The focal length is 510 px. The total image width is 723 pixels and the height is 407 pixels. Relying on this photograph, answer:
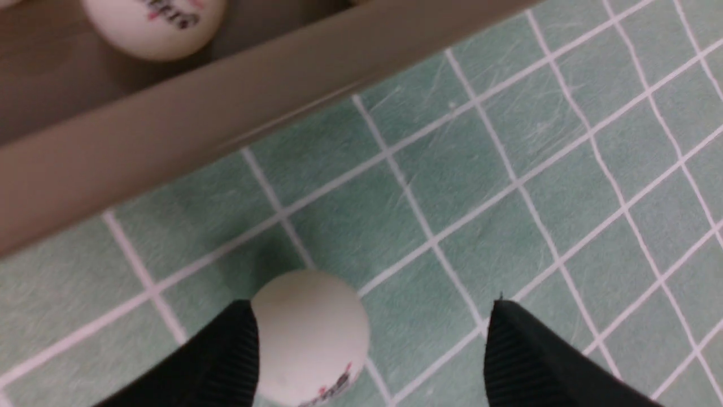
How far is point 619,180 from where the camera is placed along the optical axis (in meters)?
0.242

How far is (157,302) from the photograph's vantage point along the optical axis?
0.537ft

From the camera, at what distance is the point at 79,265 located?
0.157m

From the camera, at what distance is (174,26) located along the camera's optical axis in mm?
147

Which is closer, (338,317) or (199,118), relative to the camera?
(199,118)

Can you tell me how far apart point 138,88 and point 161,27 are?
0.103 ft

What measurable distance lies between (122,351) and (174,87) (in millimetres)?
107

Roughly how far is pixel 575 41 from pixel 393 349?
167mm

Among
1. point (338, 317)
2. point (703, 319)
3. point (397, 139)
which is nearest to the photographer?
point (338, 317)

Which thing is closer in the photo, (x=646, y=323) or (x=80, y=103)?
(x=80, y=103)

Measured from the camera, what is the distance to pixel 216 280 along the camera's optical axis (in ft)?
0.561

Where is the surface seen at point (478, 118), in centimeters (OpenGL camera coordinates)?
(4.9, 3.9, -21.7)

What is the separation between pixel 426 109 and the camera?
0.684 ft

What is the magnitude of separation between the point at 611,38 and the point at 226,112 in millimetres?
228

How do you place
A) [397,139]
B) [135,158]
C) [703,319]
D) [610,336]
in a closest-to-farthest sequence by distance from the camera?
[135,158] → [397,139] → [610,336] → [703,319]

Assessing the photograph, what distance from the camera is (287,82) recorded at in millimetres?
93

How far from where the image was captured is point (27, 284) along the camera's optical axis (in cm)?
15.1

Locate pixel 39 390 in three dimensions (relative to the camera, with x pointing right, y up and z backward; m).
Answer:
(-0.095, -0.053, -0.149)

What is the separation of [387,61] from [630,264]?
0.189 m

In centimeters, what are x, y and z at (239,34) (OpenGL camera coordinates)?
(-4.5, 6.3, -18.5)

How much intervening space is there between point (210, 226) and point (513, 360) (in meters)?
0.111

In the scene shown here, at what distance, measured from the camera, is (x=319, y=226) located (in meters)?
0.186
